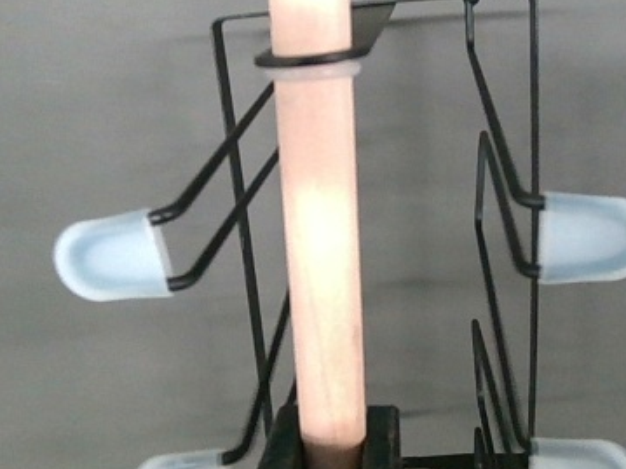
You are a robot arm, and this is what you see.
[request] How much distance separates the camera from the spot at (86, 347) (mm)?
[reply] 408 millimeters
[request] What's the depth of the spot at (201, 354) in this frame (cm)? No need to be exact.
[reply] 41 centimeters
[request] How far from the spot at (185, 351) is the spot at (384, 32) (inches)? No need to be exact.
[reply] 8 inches
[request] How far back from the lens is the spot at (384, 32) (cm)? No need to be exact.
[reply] 34 centimeters
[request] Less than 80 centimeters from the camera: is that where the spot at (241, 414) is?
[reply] yes
